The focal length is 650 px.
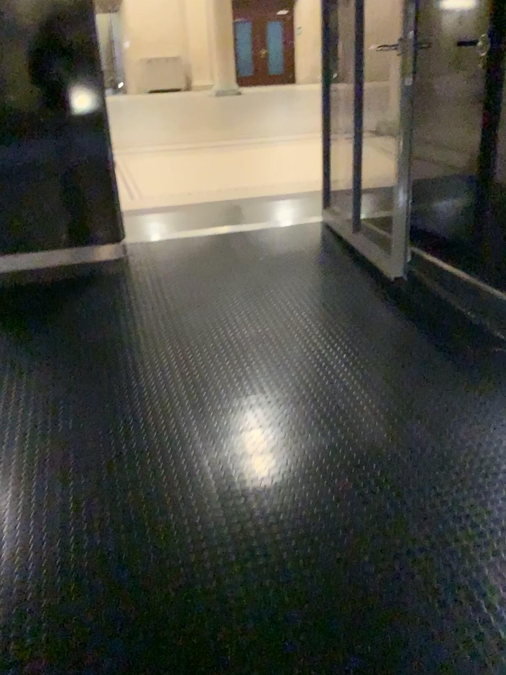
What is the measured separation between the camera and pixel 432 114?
9.42 ft

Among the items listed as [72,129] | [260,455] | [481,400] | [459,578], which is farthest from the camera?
[72,129]

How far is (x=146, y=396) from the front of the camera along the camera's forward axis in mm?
2475

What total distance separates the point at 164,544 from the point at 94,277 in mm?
2006

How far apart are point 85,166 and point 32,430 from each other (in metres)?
1.82

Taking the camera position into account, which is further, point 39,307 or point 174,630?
point 39,307

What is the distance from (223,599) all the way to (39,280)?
7.65ft

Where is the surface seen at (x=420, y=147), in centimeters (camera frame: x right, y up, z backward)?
(76, 87, -296)

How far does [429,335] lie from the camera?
2833mm

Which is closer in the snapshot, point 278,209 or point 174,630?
point 174,630

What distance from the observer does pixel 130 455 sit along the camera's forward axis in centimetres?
216

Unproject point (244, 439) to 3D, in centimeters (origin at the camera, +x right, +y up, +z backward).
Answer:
(-3, -35, -222)

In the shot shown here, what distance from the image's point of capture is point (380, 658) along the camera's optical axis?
56.9 inches

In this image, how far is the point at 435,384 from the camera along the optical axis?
2.48 m

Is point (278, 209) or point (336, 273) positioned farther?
point (278, 209)

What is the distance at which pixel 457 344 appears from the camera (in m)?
2.75

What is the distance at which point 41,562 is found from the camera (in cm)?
174

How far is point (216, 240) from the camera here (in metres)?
4.35

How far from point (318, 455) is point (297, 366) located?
1.88 ft

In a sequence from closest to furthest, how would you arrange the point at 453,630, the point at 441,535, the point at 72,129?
the point at 453,630 < the point at 441,535 < the point at 72,129

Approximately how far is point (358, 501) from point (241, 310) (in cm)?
140

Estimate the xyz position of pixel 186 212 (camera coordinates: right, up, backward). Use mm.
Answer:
(-466, 876, -4580)

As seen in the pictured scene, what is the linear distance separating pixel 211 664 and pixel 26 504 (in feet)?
2.57
